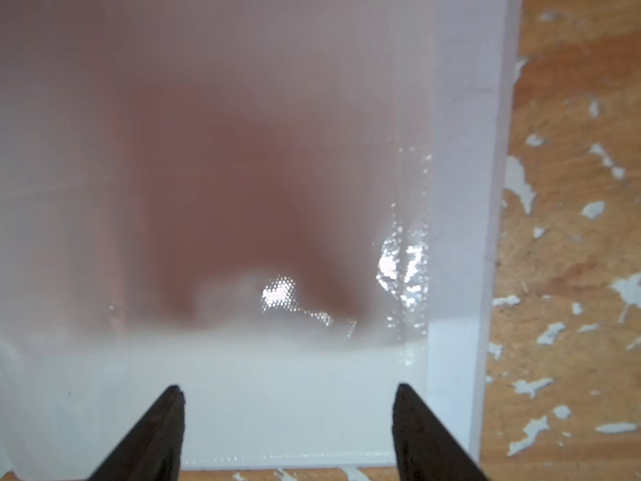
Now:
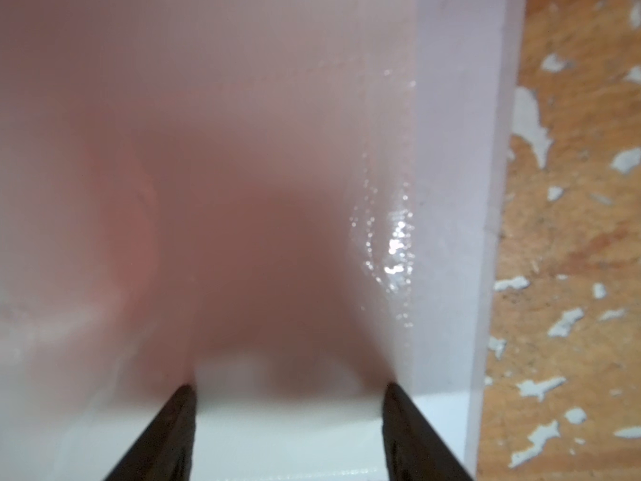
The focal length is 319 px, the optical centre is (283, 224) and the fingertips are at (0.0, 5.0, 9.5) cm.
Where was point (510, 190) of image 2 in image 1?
[503, 229]
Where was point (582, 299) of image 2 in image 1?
[563, 315]
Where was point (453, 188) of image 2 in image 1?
[460, 228]
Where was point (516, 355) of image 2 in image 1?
[511, 358]
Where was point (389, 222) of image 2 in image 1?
[410, 253]
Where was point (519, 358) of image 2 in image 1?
[513, 361]
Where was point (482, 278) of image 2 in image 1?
[483, 296]
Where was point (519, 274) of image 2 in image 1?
[512, 293]
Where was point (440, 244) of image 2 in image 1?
[450, 269]
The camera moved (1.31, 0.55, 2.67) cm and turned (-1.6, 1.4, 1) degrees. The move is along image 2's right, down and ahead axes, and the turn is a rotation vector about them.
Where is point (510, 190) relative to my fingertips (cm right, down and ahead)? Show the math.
Match in image 1: (503, 229)
Lens distortion: small
Without the rotation = (503, 229) rotated by (1.6, -1.4, -1) degrees = (492, 216)
Disparity in y = 216 - 190 = 26 px
Pixels from centre = 216 - 224 = -8 px
Depth = (focal length × move down - pixels from centre × move ahead) / disparity = (319 × 0.55 - (-8) × 2.67) / 26 = (175.45 - (-21.36)) / 26 = 196.81 / 26 = 7.6 cm
Right of the camera = (x - centre x) × depth / focal length = (510 - 283) × 7.6 / 319 = 5.4 cm
Down from the camera = (y - centre y) × depth / focal length = (190 - 224) × 7.6 / 319 = -0.8 cm
From the fingertips = (right, down, depth) - fingertips = (5.4, -0.8, 7.6) - (0.0, 5.0, 9.5) = (5.4, -5.8, -1.9) cm
Between the fingers? no
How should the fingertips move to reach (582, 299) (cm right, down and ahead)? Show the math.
Match in image 1: (563, 315)
Lens distortion: small
Without the rotation = (563, 315) rotated by (1.6, -1.4, -1) degrees = (549, 299)
Disparity in x = 549 - 582 = -33 px
Pixels from centre = 549 - 283 = 266 px
Depth = (focal length × move right - pixels from centre × move ahead) / disparity = (319 × 1.31 - 266 × 2.67) / (-33) = (417.89 - 710.22) / (-33) = -292.33 / (-33) = 8.9 cm
Right of the camera = (x - centre x) × depth / focal length = (582 - 283) × 8.9 / 319 = 8.3 cm
Down from the camera = (y - centre y) × depth / focal length = (299 - 224) × 8.9 / 319 = 2.1 cm
From the fingertips = (right, down, depth) - fingertips = (8.3, 2.1, 8.9) - (0.0, 5.0, 9.5) = (8.3, -2.9, -0.6) cm
Between the fingers? no
